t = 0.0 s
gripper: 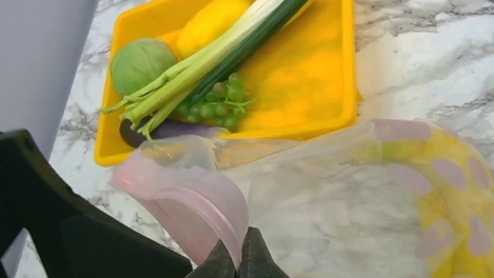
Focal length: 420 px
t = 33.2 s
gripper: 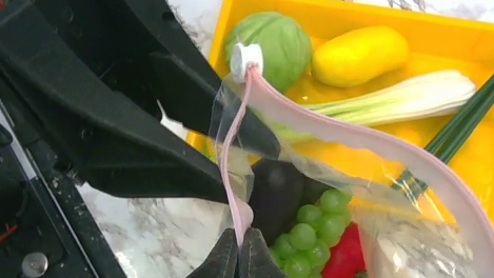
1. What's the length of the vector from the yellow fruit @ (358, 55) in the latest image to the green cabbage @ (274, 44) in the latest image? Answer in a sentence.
It comes to 10.3 centimetres.
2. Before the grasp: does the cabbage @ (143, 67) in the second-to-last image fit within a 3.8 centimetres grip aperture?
no
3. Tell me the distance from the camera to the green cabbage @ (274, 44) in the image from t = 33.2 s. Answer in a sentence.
The depth is 44.6 centimetres.
